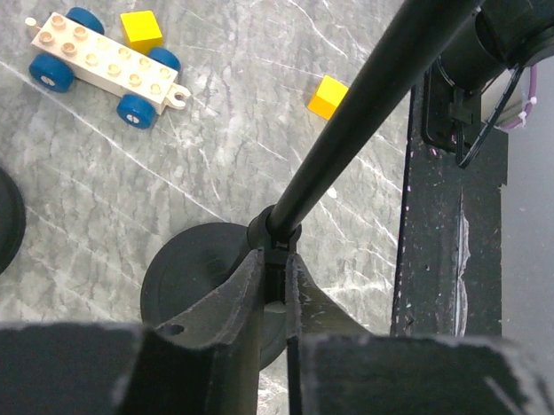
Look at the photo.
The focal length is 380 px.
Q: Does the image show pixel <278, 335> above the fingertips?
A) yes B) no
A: B) no
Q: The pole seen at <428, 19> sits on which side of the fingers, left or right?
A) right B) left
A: A) right
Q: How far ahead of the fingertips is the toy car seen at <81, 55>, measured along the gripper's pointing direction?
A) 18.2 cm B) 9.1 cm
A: A) 18.2 cm
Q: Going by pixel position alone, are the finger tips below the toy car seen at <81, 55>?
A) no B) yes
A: B) yes
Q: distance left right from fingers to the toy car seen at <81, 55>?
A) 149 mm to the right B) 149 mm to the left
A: B) 149 mm to the left
